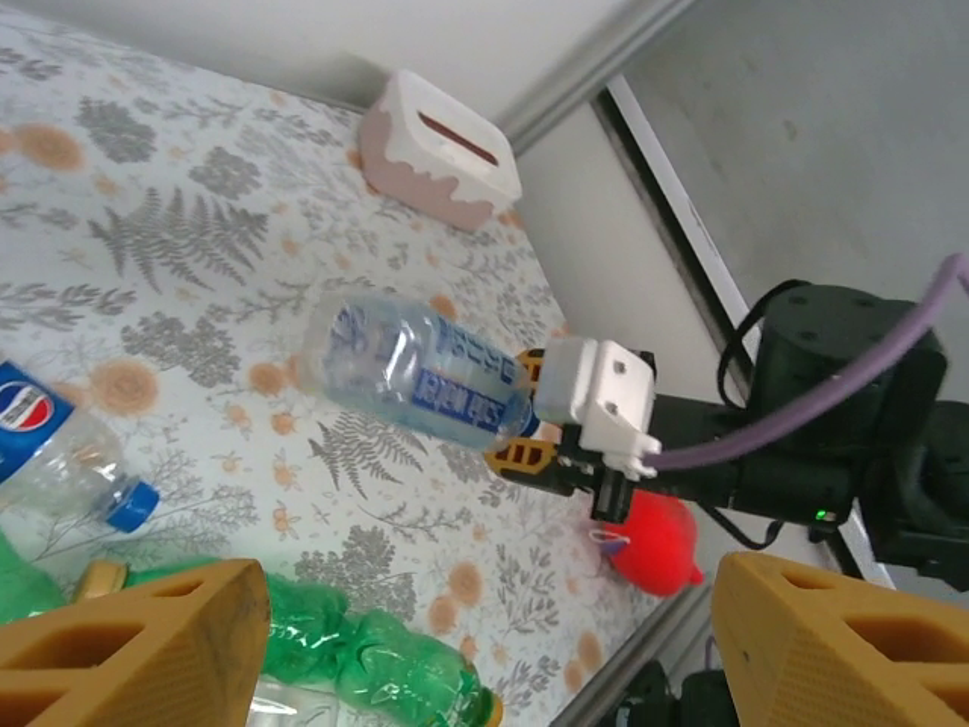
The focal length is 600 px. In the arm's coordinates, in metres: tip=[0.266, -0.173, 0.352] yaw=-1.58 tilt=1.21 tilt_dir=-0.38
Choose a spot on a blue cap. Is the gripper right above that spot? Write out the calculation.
Blue cap: pixel (129, 515)
Going straight down, the gripper lands at: (22, 725)
Error right in the image ≈ 0.008 m
Error up in the image ≈ 0.104 m
Image right, in the arm's axes = (cos(yaw), sin(yaw)) = (cos(-1.58), sin(-1.58)) = (-0.009, -1.000)
Image up, in the arm's axes = (-sin(yaw), cos(yaw)) = (1.000, -0.009)
Move = error right · image right + error up · image up = 0.008 · (-0.009, -1.000) + 0.104 · (1.000, -0.009) = (0.104, -0.009) m
New position = tip + move = (0.266, -0.173) + (0.104, -0.009) = (0.370, -0.182) m
Distance to move = √(0.104² + (-0.009)²) = 0.104 m
Lined up (within 0.02 m)? 0.104 ≥ 0.02, so no
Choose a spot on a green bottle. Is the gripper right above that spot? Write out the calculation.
Green bottle: pixel (388, 670)
Going straight down, the gripper lands at: (22, 725)
Error right in the image ≈ 0.185 m
Error up in the image ≈ 0.037 m
Image right, in the arm's axes = (cos(yaw), sin(yaw)) = (cos(-1.58), sin(-1.58)) = (-0.009, -1.000)
Image up, in the arm's axes = (-sin(yaw), cos(yaw)) = (1.000, -0.009)
Move = error right · image right + error up · image up = 0.185 · (-0.009, -1.000) + 0.037 · (1.000, -0.009) = (0.035, -0.185) m
New position = tip + move = (0.266, -0.173) + (0.035, -0.185) = (0.301, -0.358) m
Distance to move = √(0.035² + (-0.185)²) = 0.188 m
Lined up (within 0.02 m)? 0.188 ≥ 0.02, so no
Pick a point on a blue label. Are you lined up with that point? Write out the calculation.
Blue label: pixel (439, 394)
Going straight down, the gripper lands at: (22, 725)
Error right in the image ≈ 0.072 m
Error up in the image ≈ 0.118 m
Image right, in the arm's axes = (cos(yaw), sin(yaw)) = (cos(-1.58), sin(-1.58)) = (-0.009, -1.000)
Image up, in the arm's axes = (-sin(yaw), cos(yaw)) = (1.000, -0.009)
Move = error right · image right + error up · image up = 0.072 · (-0.009, -1.000) + 0.118 · (1.000, -0.009) = (0.117, -0.073) m
New position = tip + move = (0.266, -0.173) + (0.117, -0.073) = (0.383, -0.246) m
Distance to move = √(0.117² + (-0.073)²) = 0.138 m
Lined up (within 0.02 m)? 0.138 ≥ 0.02, so no
